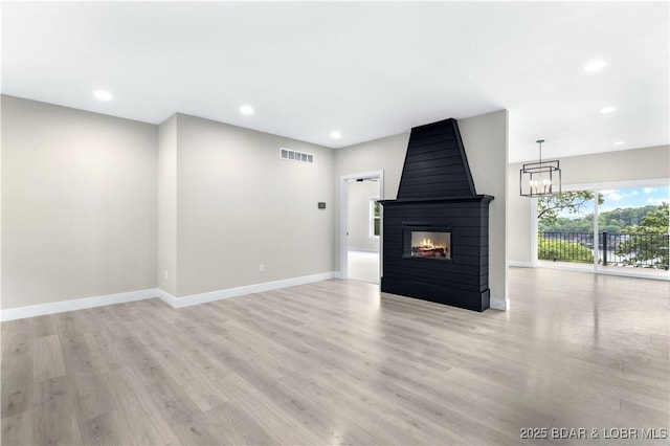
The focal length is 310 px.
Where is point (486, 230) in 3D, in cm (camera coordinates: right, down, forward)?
(217, 11, 442)

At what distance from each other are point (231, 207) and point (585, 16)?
4.70 metres

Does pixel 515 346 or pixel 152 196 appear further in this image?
pixel 152 196

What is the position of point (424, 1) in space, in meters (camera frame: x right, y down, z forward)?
(0.64, -1.58, 2.19)

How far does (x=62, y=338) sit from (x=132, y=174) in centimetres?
251

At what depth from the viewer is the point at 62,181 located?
4184 mm

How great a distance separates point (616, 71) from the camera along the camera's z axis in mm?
3236

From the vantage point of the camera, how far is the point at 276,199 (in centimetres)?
567

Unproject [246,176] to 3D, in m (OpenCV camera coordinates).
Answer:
(-1.50, -0.79, 5.24)

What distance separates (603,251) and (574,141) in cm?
337

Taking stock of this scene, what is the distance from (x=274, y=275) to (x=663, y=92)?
19.7 feet

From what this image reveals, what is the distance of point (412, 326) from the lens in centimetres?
364

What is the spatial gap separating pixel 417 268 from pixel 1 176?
18.7ft

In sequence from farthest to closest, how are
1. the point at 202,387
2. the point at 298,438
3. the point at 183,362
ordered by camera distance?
the point at 183,362 > the point at 202,387 > the point at 298,438

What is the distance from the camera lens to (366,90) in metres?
3.72

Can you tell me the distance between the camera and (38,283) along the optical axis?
4012 mm

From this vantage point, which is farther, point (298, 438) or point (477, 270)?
point (477, 270)

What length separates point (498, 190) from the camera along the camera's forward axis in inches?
171

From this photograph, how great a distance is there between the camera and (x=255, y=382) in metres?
2.37

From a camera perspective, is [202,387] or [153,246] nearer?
[202,387]

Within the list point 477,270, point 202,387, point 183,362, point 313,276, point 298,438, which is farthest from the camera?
point 313,276

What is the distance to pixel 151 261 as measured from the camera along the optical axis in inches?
195

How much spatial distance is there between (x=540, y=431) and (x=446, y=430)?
55cm
